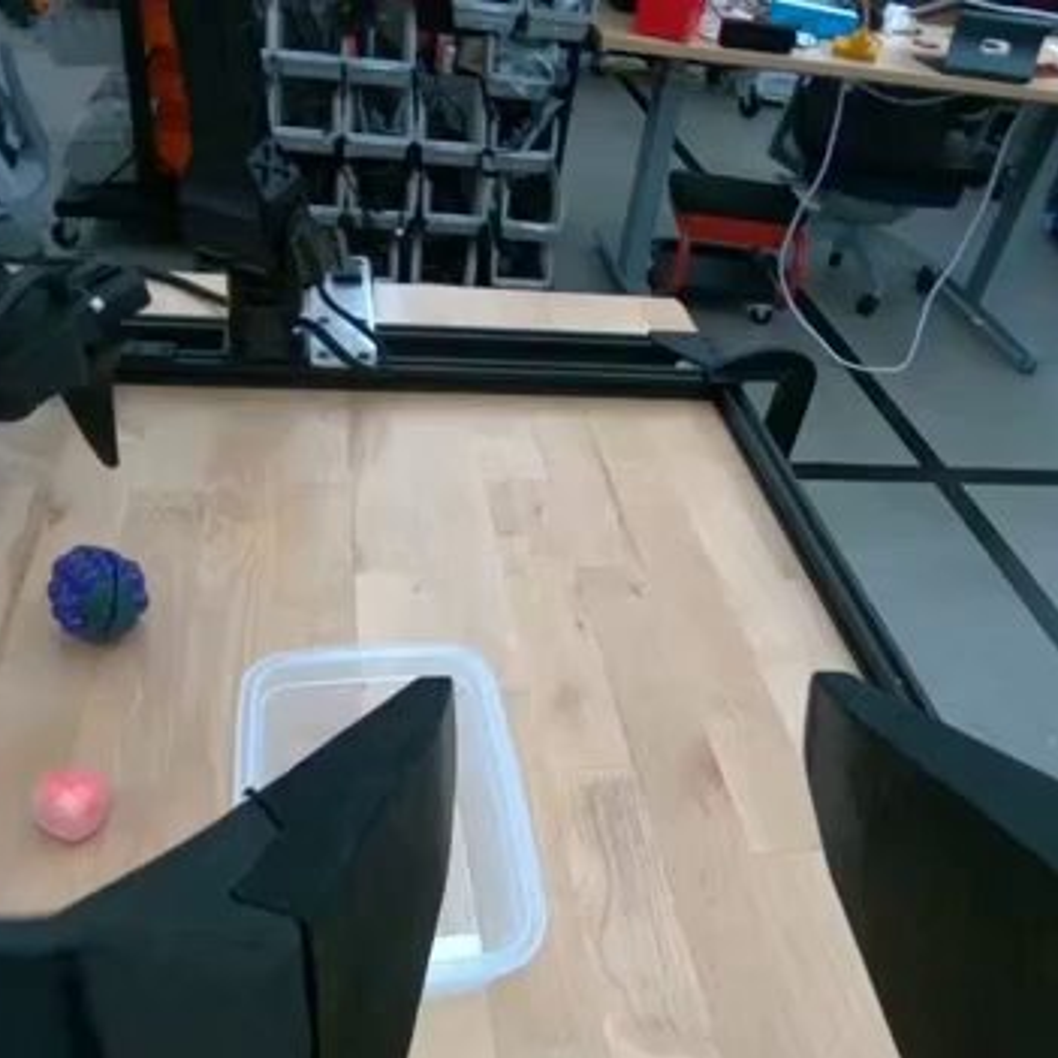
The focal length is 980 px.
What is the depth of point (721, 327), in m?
2.805
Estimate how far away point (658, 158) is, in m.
2.800
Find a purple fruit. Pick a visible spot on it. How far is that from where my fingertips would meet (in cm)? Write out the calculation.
Where the fingertips would meet: at (629, 717), depth ≈ 10.9 cm
Purple fruit: at (97, 589), depth ≈ 50.9 cm
Ahead = object depth - fingertip depth = 50.9 - 10.9 = 40.0 cm
Right of the fingertips ≈ -23.9 cm
Down from the fingertips ≈ 0.1 cm
Straight-line distance = √(ahead² + right² + down²) = √(40.0² + (-23.9)² + 0.1²) = 46.6 cm
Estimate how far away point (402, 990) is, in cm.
8.2
